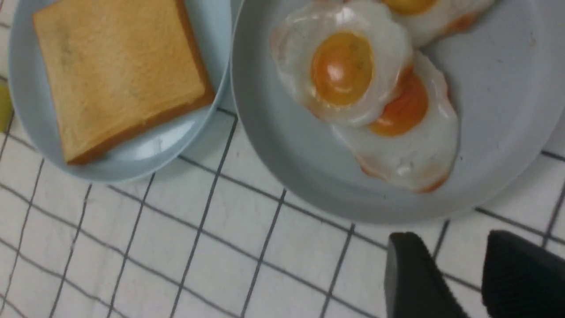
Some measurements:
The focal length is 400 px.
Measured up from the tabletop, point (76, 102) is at 0.022 m.
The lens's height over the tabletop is 0.253 m.
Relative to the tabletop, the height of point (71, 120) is 0.022 m.
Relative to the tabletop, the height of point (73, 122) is 0.022 m.
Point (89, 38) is 0.021 m above the tabletop.
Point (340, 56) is 0.018 m above the tabletop.
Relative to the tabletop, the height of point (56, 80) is 0.021 m.
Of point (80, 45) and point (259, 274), point (259, 274) is lower.
